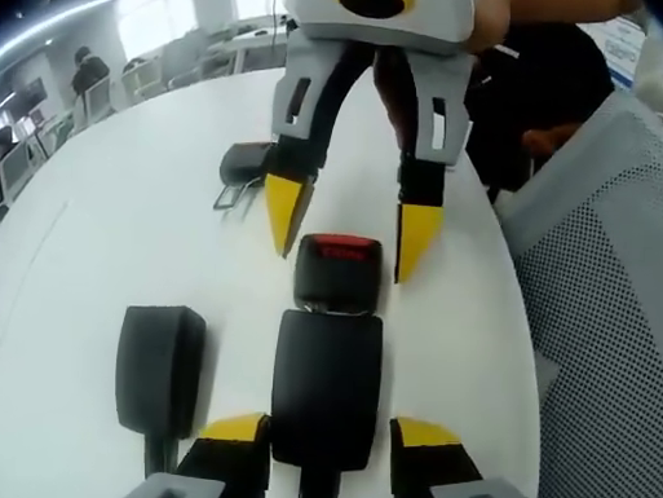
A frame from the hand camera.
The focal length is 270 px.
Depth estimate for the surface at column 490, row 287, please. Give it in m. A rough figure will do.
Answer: 0.17 meters from the camera.
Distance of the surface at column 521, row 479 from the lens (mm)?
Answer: 85 millimeters or so.
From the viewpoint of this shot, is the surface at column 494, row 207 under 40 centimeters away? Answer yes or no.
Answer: yes
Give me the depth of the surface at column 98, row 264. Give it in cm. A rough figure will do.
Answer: Roughly 18 centimeters from the viewpoint.
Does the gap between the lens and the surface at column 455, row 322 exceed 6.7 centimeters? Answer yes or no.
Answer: yes
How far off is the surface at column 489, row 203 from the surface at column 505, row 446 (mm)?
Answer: The distance is about 204 millimeters.
